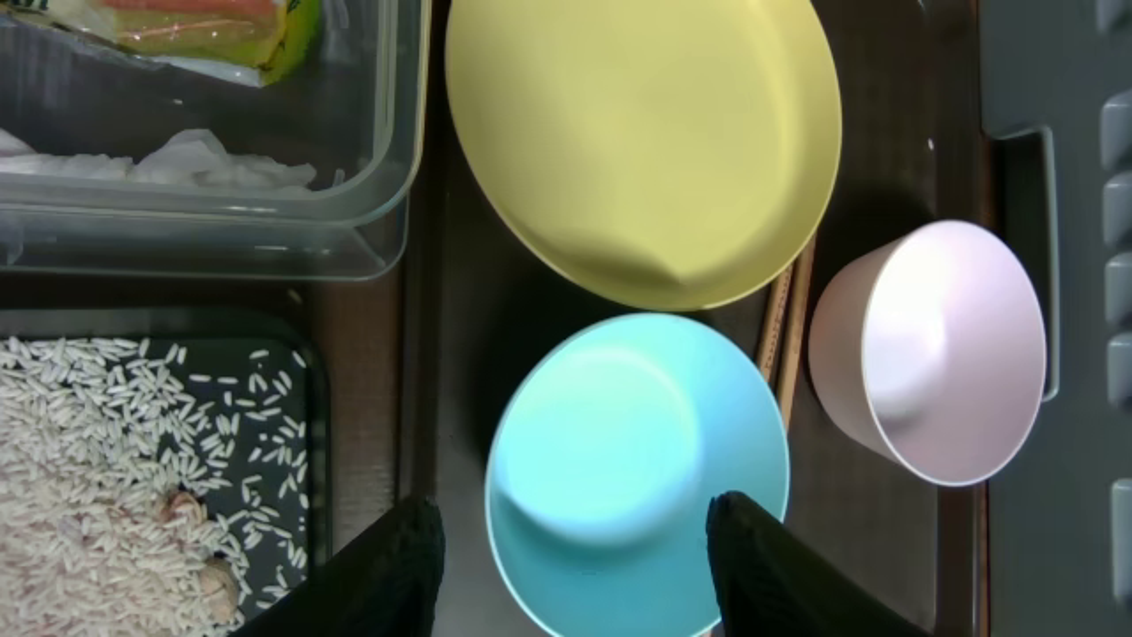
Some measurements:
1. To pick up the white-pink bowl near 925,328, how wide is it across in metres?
0.114
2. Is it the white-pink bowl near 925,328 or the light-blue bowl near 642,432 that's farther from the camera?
white-pink bowl
